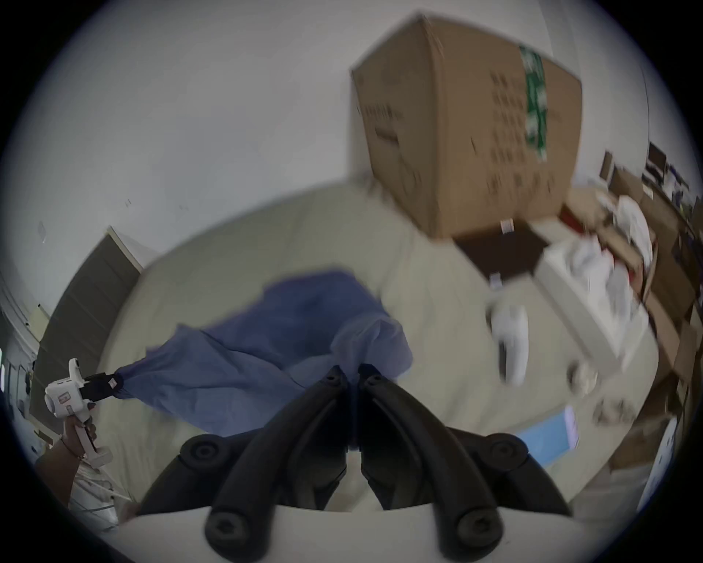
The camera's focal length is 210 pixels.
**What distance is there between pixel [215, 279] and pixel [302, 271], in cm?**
28.6 cm

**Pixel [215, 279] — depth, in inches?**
20.4 in

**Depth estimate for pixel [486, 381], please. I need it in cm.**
23.3 cm

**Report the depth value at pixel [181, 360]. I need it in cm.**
32.6 cm

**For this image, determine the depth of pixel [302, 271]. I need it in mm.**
462 mm

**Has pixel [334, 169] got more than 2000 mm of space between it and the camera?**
nope

